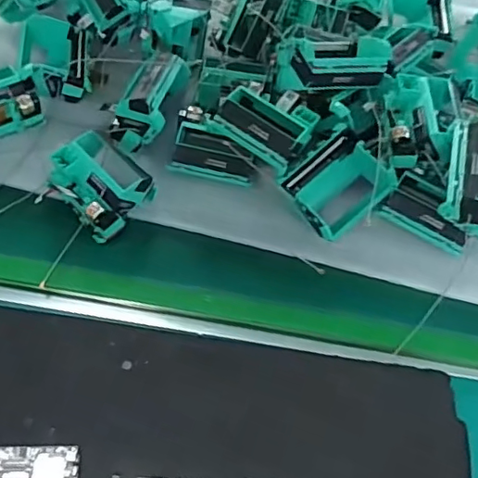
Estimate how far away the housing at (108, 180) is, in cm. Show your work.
Endpoints: (53, 153), (125, 225)
True size ≈ 7.8 cm
Size in pixels = √((125 - 53)² + (225 - 153)²) = 102 px
Focal length ≈ 550 px
Distance from the camera = focal length · true size / size in pixels = 550 · 7.8 / 102 = 42.1 cm
